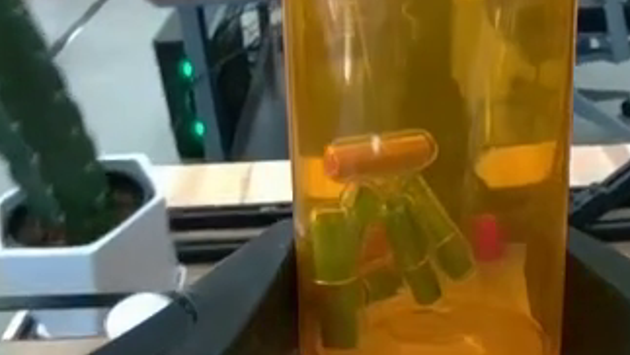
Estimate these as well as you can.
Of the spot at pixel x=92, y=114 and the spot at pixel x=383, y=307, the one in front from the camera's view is the spot at pixel x=383, y=307.
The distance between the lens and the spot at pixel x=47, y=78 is 19 inches.
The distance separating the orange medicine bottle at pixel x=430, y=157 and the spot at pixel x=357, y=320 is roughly 1 inch.
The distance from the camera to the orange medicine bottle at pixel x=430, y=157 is 3 inches.
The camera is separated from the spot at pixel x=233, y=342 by 3 inches.
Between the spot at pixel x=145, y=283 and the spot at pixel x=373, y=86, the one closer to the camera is the spot at pixel x=373, y=86.
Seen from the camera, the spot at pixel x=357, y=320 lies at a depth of 3 inches.
